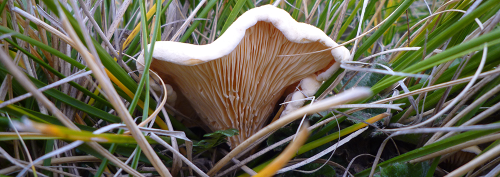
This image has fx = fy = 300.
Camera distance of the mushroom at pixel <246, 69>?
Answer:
97 mm
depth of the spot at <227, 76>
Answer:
96 mm
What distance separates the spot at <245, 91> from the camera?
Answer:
104 mm
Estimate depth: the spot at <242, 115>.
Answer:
109 mm
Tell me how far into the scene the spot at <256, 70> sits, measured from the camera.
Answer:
100 mm
